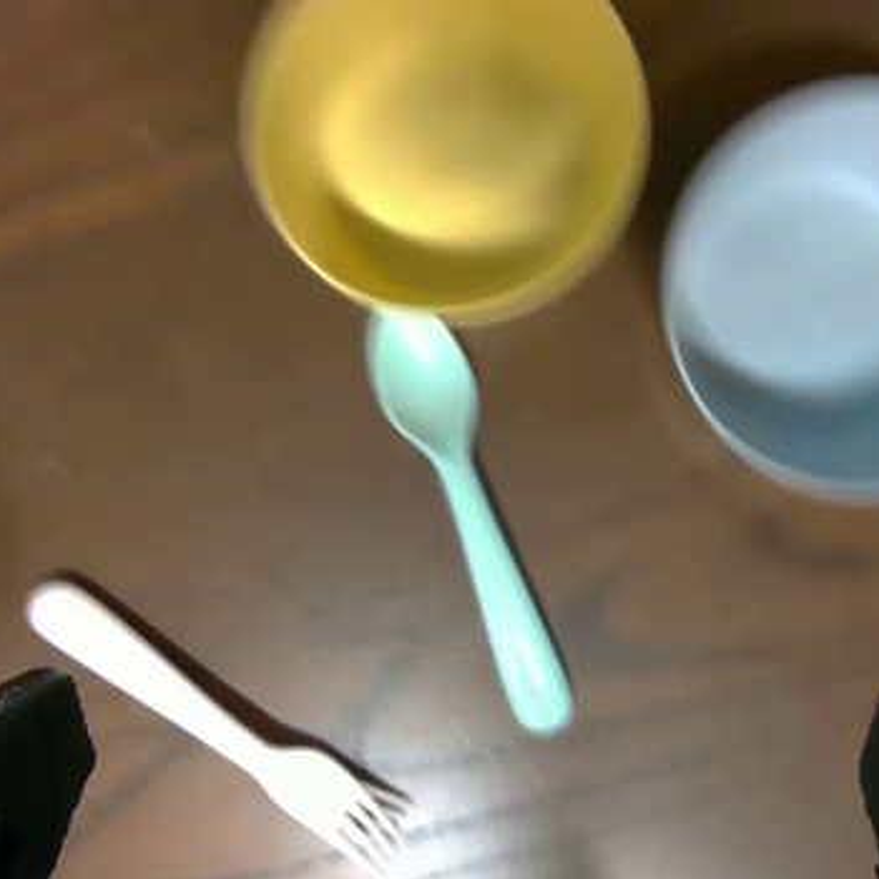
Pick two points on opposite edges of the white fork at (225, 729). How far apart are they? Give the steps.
Physical size ≈ 16.2 cm
Edges: (30, 602), (401, 843)
Apparent size = √((401 − 30)² + (843 − 602)²) = 442 px
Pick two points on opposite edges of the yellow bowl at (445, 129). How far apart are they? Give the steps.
Physical size ≈ 11.8 cm
Edges: (247, 161), (644, 161)
Apparent size = 644 − 247 = 397 px
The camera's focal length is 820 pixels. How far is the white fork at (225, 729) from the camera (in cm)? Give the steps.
Distance = focal length × physical size ÷ apparent size = 820 × 16.2 ÷ 442 = 30.1 cm
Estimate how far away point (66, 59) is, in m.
0.293
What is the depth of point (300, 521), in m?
0.296
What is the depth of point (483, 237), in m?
0.287
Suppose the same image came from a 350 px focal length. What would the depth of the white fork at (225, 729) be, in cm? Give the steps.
Distance = focal length × physical size ÷ apparent size = 350 × 16.2 ÷ 442 = 12.8 cm
